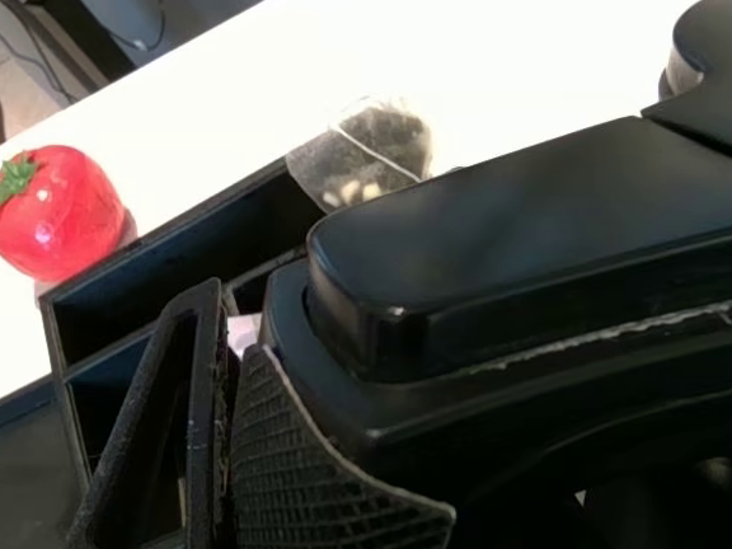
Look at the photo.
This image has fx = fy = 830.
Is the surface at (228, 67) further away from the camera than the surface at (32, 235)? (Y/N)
Y.

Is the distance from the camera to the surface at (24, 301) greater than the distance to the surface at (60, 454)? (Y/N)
Y.

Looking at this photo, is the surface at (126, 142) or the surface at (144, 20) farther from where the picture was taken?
The surface at (144, 20).

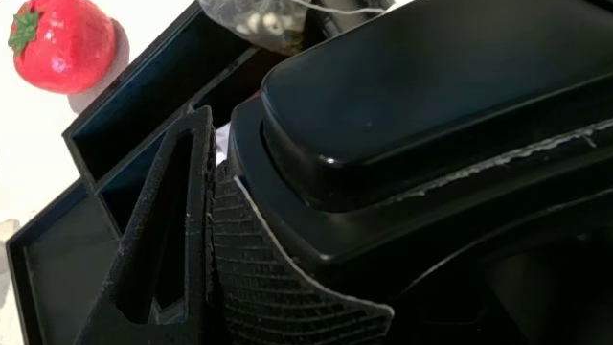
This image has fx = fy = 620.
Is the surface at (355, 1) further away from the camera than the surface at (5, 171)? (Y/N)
N.

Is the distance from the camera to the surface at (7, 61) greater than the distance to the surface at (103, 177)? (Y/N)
Y.

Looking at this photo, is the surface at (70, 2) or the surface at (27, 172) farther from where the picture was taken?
The surface at (27, 172).

